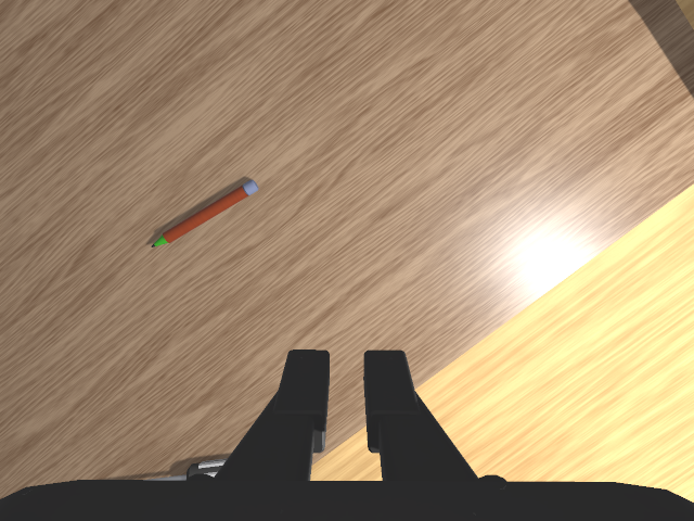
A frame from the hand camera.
### Find the depth of the spot at pixel column 153, row 143.
37.4 centimeters.

### If you measured straight from the spot at pixel column 617, row 373 to the spot at pixel column 231, row 375 with a ruler, what would you get?
29.6 centimeters.

### What is the depth value of the spot at pixel column 231, row 375?
40.9 centimeters.

### What is the direct line distance between the spot at pixel column 153, row 143 and the pen at column 207, row 213?
6.1 centimeters.

### Compute the depth of the spot at pixel column 235, row 189 in camera coordinates.
37.5 centimeters.

### The spot at pixel column 522, row 113 closer than 90 centimeters to the lens?
Yes.

### Compute the depth of the pen at column 207, row 213 in camera coordinates.
37.6 centimeters.

